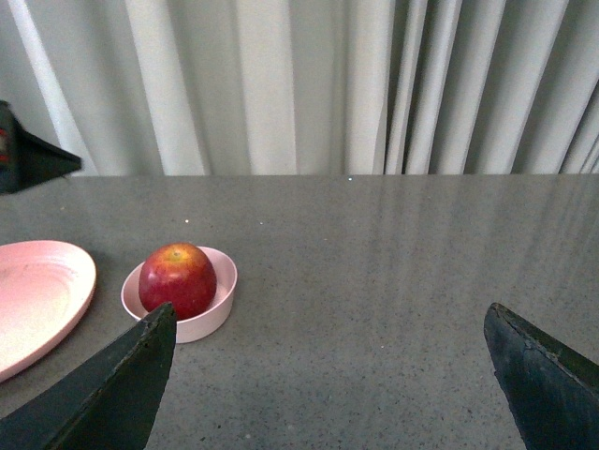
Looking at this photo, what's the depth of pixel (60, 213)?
Its depth is about 60.6 centimeters.

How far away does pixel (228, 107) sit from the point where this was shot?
67.4 centimeters.

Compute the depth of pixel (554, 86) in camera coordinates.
62.1 centimeters, roughly.

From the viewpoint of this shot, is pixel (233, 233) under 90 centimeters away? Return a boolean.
True

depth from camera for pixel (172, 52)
I'd say 59.9 centimeters.

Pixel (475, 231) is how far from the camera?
Its depth is about 55.2 centimeters.

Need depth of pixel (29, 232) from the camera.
Roughly 55.6 centimeters.

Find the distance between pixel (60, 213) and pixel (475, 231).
roughly 65.7 centimeters

